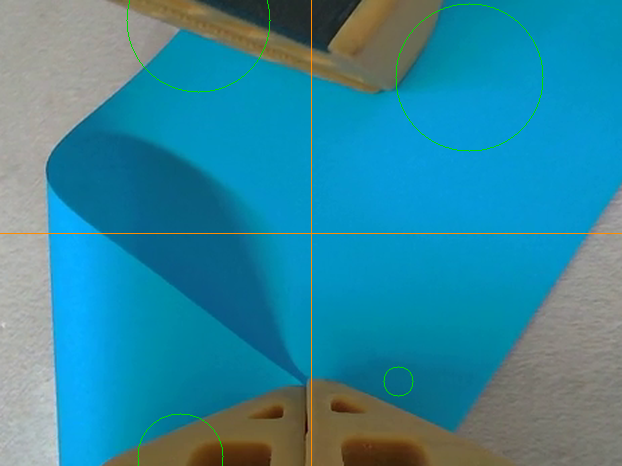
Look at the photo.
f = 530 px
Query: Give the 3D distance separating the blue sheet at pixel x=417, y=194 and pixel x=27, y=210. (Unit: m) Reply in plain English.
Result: It comes to 0.093 metres.
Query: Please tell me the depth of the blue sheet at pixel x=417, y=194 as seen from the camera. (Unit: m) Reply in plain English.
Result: 0.104 metres or so.
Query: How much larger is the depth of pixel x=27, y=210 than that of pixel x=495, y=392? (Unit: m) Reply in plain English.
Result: Pixel x=27, y=210 sits 0.031 metres further back.
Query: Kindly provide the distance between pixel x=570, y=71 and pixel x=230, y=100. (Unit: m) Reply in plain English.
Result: About 0.070 metres apart.
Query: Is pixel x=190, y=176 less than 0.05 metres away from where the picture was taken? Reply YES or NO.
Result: NO
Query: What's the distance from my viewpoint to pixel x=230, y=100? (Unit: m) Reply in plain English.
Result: 0.117 metres from the camera.
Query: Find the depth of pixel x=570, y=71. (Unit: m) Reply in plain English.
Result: Its depth is about 0.101 metres.
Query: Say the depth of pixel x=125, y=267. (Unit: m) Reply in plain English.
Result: That's 0.113 metres.
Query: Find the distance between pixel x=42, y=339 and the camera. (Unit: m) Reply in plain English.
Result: 0.120 metres, roughly.
